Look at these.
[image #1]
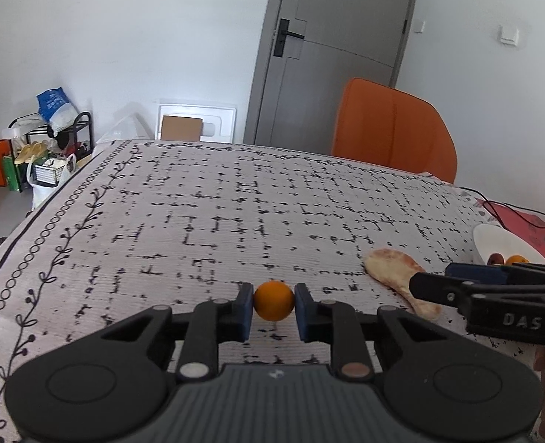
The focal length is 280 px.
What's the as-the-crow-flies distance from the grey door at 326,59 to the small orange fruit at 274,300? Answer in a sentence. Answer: The distance is about 5.4 ft.
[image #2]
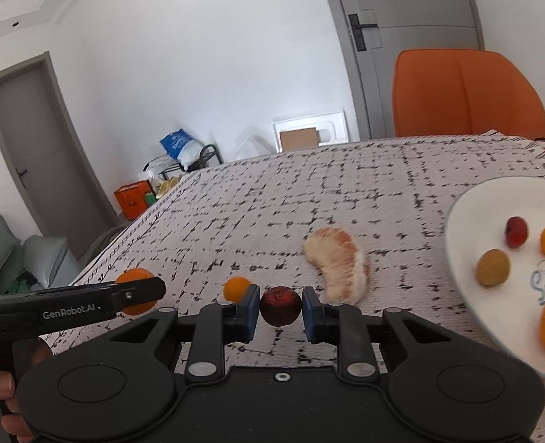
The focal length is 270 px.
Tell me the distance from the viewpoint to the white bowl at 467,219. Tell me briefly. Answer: 0.5 ft from the camera.
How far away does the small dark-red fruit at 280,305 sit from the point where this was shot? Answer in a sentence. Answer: Its depth is about 0.4 ft.
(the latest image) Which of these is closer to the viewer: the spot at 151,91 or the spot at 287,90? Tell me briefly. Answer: Looks like the spot at 287,90.
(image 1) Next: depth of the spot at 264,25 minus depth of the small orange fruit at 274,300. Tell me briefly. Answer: by 3.7 ft
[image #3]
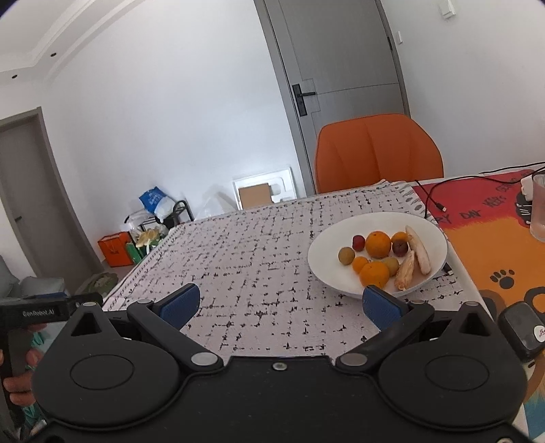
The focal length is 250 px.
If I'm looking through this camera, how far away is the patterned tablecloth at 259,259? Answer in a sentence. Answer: It's 1.5 ft away.
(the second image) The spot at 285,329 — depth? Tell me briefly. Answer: Roughly 0.6 ft.
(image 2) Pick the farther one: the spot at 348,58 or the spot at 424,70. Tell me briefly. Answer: Probably the spot at 348,58.
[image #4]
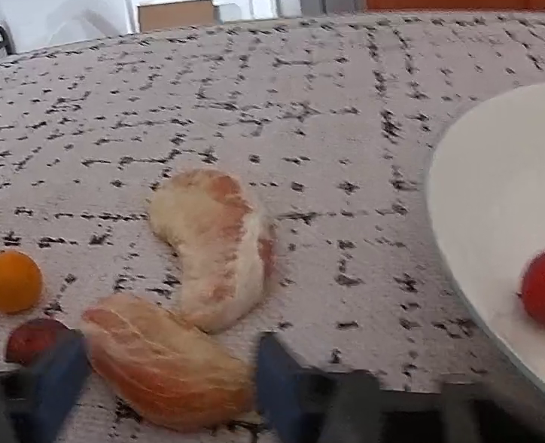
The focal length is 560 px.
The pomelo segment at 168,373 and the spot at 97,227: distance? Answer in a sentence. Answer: That's roughly 0.4 ft.
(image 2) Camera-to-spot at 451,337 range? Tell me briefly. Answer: Approximately 0.2 ft.
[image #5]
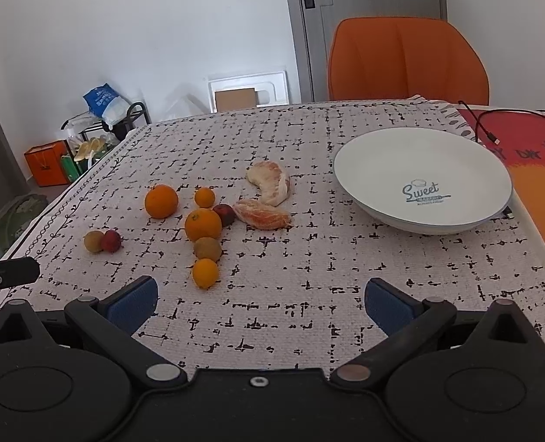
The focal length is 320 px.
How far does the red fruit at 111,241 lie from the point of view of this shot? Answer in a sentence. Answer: It's about 1.1 ft away.
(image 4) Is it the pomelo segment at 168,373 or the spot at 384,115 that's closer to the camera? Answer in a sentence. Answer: The pomelo segment at 168,373 is closer.
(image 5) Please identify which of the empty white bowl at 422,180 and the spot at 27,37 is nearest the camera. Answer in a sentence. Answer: I'd say the empty white bowl at 422,180.
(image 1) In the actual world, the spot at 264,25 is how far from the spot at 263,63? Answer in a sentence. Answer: The distance is about 0.8 ft.
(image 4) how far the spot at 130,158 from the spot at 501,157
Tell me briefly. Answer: About 0.6 ft.
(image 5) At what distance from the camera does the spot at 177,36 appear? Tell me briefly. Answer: Roughly 5.3 ft from the viewpoint.
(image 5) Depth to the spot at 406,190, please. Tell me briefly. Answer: 1.1 ft.
